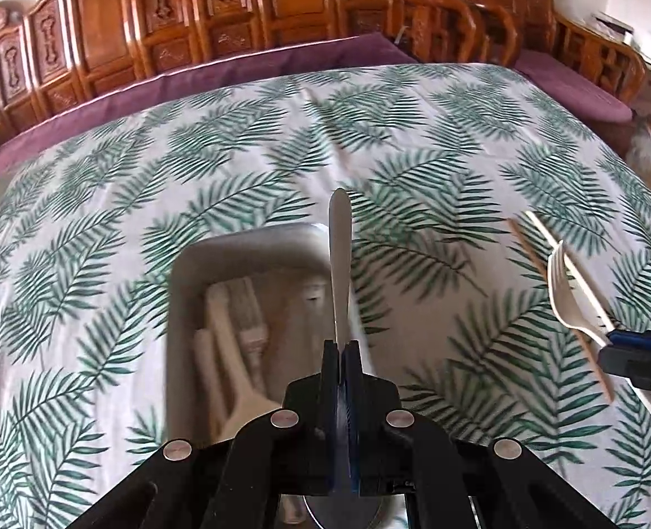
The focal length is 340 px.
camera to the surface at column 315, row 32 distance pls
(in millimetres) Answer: About 1007 millimetres from the camera.
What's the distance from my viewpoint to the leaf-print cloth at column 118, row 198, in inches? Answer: About 14.6 inches.
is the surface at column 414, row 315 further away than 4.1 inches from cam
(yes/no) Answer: Yes
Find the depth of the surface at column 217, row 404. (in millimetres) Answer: Somewhere near 216 millimetres.
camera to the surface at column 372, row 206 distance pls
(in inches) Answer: Approximately 13.1 inches.
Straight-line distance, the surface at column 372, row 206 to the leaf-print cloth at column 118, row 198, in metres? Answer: My estimate is 0.311 metres.
